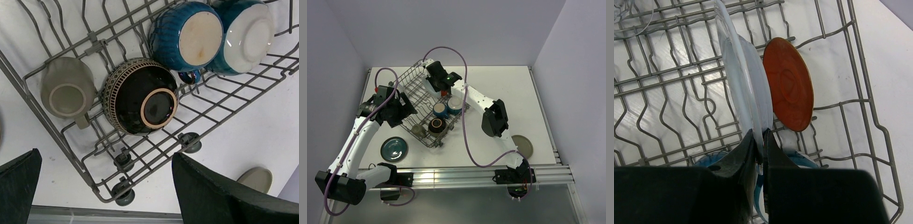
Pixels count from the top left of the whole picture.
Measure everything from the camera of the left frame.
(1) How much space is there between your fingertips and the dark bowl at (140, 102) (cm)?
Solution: My estimate: 15.2 centimetres.
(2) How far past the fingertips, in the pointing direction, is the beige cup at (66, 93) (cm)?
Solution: Estimated 10.8 centimetres.
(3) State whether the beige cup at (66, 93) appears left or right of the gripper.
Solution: It's left for the beige cup at (66, 93).
